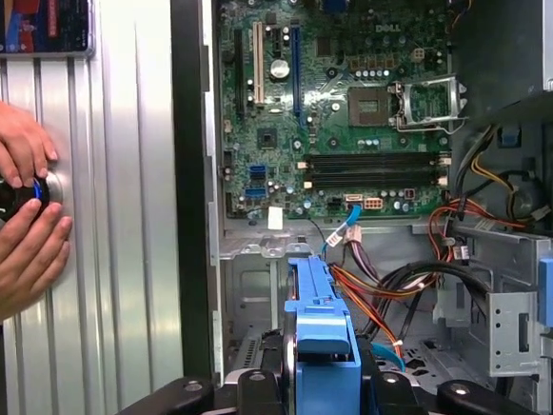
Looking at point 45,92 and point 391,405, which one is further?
point 45,92

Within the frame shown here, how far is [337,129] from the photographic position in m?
0.41

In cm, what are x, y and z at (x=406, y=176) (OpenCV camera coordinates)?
(14.0, -3.3, 40.0)

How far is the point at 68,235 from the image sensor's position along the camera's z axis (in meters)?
0.44

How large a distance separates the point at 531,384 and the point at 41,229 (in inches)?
18.85

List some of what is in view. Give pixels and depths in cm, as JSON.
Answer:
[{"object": "phone", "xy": [33, 17], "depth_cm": 42.4}]

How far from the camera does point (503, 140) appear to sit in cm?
40.6

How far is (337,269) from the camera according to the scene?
15.24 inches

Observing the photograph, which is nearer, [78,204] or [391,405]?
[391,405]

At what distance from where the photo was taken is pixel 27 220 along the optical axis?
0.40 metres

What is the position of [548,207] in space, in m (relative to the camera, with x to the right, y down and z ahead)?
(0.292, 0.000, 0.393)

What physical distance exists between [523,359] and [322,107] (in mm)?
291

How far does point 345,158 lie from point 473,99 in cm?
13.6

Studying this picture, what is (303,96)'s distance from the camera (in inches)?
16.03

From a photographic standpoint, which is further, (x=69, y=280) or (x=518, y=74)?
(x=69, y=280)

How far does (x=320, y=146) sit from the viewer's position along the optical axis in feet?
1.34

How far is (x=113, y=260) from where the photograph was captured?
44.2cm

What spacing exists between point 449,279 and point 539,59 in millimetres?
204
